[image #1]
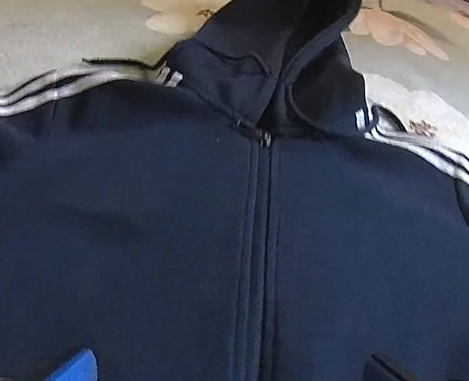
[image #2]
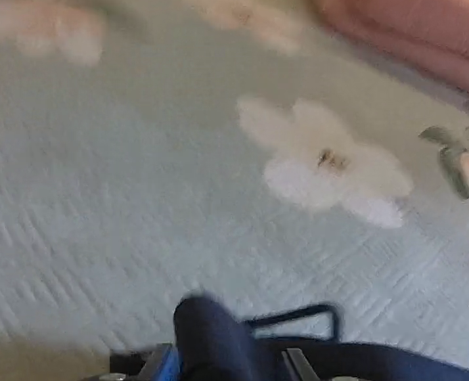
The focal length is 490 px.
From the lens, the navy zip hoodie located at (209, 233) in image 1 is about 32 cm away.
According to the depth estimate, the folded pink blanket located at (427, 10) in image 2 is 85 cm from the camera.
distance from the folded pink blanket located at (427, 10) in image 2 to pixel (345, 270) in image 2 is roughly 70 cm
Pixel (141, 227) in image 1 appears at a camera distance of 31 cm.
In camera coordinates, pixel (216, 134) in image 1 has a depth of 38 cm.
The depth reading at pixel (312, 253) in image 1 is 32 cm.
